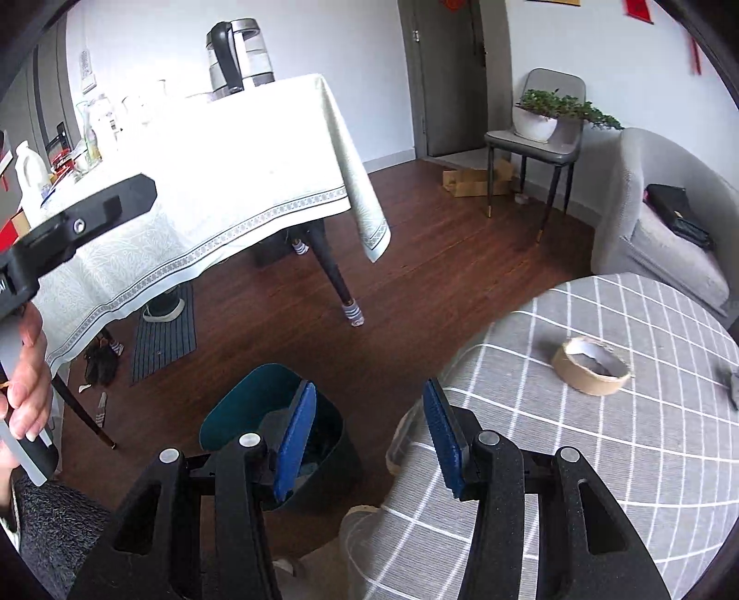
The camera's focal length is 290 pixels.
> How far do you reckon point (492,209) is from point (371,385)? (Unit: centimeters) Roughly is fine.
116 centimeters.
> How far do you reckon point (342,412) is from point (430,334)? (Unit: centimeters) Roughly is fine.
35 centimeters.
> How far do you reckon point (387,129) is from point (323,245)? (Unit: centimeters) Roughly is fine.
165 centimeters.
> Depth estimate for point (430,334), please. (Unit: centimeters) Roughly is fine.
85 centimeters.
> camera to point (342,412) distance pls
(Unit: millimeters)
709 millimeters.
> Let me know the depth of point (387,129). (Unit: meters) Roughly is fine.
1.82 meters.
